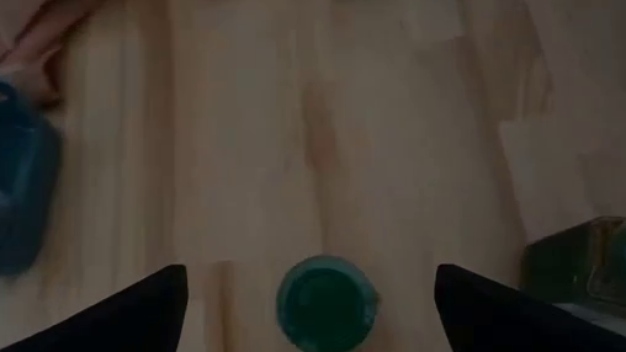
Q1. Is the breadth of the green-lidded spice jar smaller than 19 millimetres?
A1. No

